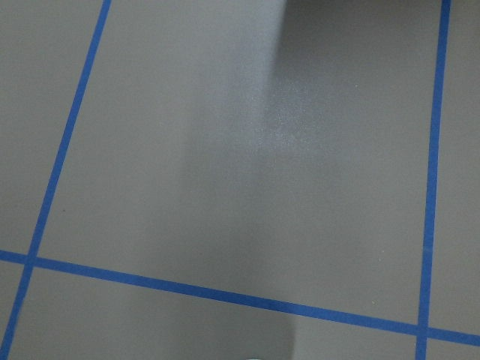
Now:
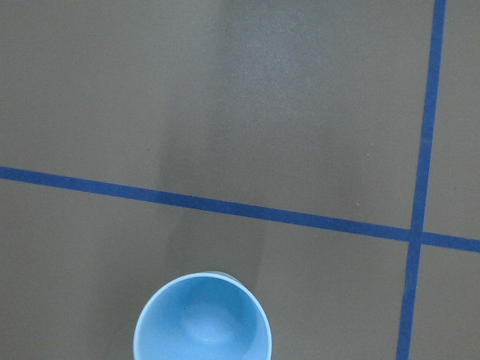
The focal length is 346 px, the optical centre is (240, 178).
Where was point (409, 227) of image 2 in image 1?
[416, 323]
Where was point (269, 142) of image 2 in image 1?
[298, 248]
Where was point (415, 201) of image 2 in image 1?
[421, 300]
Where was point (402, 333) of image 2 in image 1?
out of view
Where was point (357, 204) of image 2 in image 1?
[372, 302]
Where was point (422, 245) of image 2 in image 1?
[428, 339]
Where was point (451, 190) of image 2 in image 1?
[451, 292]
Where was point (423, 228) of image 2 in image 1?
[428, 324]
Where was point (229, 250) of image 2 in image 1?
[266, 340]
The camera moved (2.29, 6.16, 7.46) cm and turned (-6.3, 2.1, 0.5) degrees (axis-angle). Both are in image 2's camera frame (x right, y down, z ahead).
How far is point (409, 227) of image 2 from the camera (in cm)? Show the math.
Match in image 1: (416, 323)
Lens distortion: small
With the camera's turn undone = (416, 323) rotated by (6.3, -2.1, -0.5) degrees = (395, 277)
Shift in y = 277 - 227 = 50 px
Pixels from centre = 277 - 178 = 99 px
Depth = (focal length * move down - pixels from centre * move ahead) / shift = (346 * 6.16 - 99 * 7.46) / 50 = (2131.36 - 738.54) / 50 = 1392.82 / 50 = 27.9 cm
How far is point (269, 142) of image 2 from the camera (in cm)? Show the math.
Match in image 1: (298, 248)
Lens distortion: small
With the camera's turn undone = (298, 248) rotated by (6.3, -2.1, -0.5) degrees = (285, 208)
Shift in y = 208 - 142 = 66 px
Pixels from centre = 208 - 178 = 30 px
Depth = (focal length * move down - pixels from centre * move ahead) / shift = (346 * 6.16 - 30 * 7.46) / 66 = (2131.36 - 223.8) / 66 = 1907.56 / 66 = 28.9 cm
